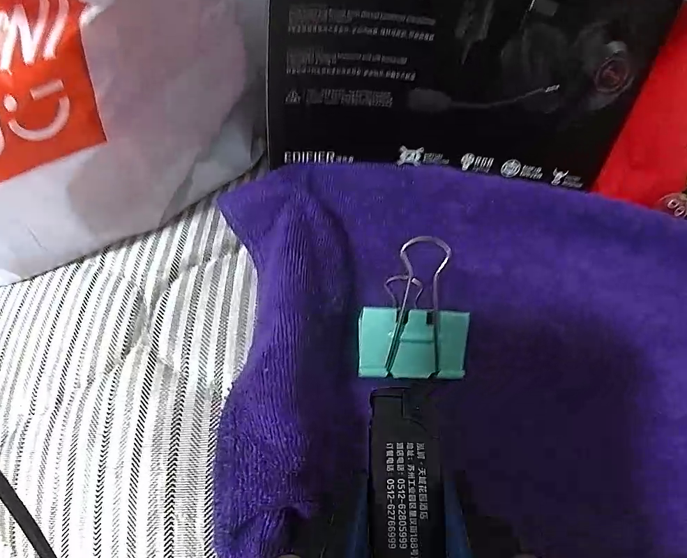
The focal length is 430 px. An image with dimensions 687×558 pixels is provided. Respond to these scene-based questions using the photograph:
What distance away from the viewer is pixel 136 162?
0.176 m

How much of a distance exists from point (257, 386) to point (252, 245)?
0.250 ft

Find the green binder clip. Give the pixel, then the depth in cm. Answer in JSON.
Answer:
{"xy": [414, 342], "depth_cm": 15.8}

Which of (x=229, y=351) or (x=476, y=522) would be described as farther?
(x=229, y=351)

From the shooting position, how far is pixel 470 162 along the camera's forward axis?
24.4 cm

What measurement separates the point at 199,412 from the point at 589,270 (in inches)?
8.15

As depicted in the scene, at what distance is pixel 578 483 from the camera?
13.3cm

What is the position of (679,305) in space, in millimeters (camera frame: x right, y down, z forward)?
(200, 5, 200)

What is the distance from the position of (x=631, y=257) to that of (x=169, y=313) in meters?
0.251

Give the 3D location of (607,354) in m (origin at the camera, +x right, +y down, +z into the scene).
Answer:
(0.125, 0.031, 0.174)

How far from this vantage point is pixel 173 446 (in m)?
0.146

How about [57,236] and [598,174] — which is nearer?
[57,236]

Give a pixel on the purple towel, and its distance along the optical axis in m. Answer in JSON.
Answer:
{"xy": [586, 378], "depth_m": 0.165}

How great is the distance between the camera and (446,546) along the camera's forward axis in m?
0.091

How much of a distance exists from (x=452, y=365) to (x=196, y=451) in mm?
104

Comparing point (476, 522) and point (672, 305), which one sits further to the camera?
point (672, 305)

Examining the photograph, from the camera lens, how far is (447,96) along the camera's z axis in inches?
8.34

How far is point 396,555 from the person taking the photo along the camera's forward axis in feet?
0.304

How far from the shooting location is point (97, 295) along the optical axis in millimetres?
194
